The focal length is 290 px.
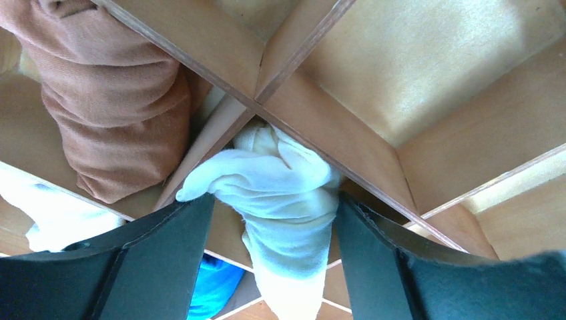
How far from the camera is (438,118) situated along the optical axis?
14.3 cm

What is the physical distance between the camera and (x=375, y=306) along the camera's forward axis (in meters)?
0.09

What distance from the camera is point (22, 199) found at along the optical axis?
135mm

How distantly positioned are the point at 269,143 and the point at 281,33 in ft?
0.14

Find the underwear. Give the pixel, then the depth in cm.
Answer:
(287, 173), 10.5 cm

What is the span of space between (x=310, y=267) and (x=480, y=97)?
113 millimetres

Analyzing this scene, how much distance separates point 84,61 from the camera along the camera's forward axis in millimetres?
90

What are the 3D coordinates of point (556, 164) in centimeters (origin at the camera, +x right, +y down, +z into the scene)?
(15.4, 0.0, 16.0)

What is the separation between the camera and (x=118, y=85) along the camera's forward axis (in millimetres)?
100

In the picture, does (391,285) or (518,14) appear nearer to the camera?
(391,285)

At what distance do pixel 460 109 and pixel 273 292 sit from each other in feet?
0.42

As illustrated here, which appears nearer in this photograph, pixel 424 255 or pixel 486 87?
pixel 424 255

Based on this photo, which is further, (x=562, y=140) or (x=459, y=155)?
(x=459, y=155)

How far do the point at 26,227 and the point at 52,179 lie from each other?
83mm

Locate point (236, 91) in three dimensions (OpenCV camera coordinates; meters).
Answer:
(-0.014, -0.022, 0.089)

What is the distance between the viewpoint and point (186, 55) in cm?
8.3

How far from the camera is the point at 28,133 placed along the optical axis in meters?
0.12

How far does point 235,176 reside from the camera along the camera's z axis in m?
0.11
